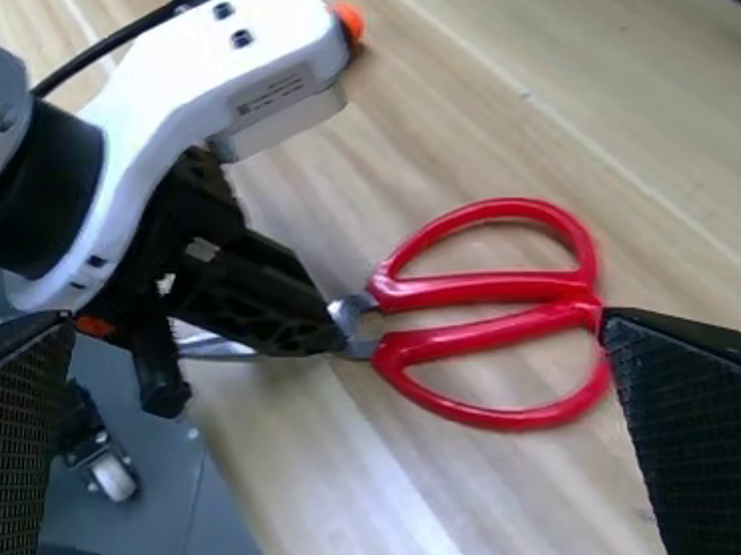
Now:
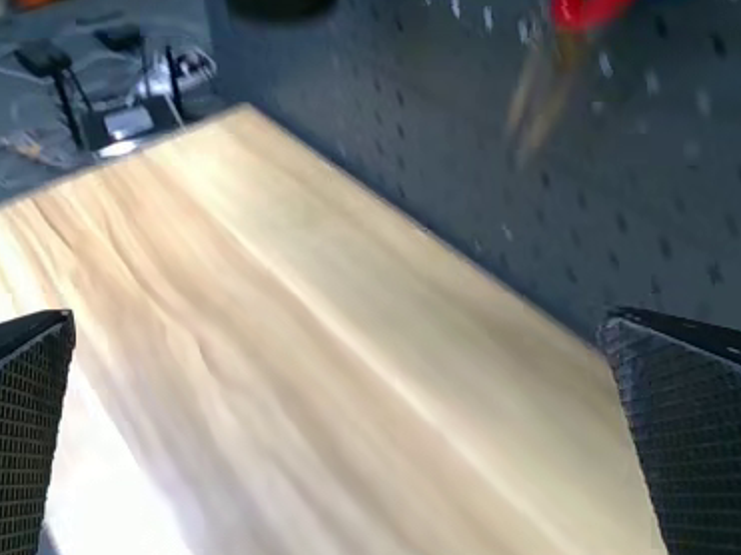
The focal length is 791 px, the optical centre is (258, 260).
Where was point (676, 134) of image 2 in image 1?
out of view
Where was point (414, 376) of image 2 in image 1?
[497, 40]
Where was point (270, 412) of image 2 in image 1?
hidden
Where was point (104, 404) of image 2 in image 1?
hidden
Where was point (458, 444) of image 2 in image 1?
[547, 109]
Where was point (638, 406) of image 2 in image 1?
on the gripper
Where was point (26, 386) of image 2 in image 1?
on the gripper
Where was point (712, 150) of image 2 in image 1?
out of view
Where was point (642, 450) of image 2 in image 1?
on the gripper
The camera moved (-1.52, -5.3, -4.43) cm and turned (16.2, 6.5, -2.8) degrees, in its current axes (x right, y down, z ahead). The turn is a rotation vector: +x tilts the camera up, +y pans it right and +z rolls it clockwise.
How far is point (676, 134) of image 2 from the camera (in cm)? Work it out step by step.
Match in image 1: out of view, so can't triangulate
Depth by eye ≈ 30.4 cm
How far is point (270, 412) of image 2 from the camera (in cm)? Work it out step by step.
Match in image 1: hidden, so can't triangulate
Depth by eye ≈ 41.7 cm
